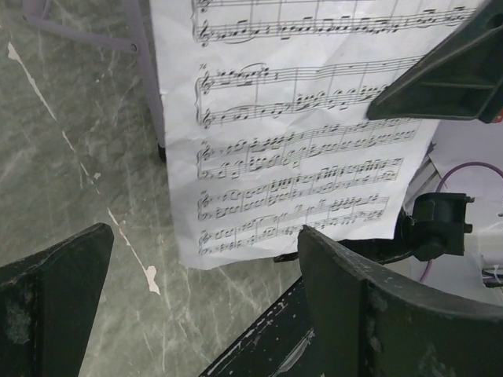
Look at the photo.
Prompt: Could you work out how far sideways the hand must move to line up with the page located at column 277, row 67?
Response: 4cm to the right

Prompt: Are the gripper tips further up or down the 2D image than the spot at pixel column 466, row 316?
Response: up

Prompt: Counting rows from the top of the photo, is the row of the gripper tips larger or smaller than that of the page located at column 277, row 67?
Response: larger

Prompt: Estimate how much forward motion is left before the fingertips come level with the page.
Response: 9cm

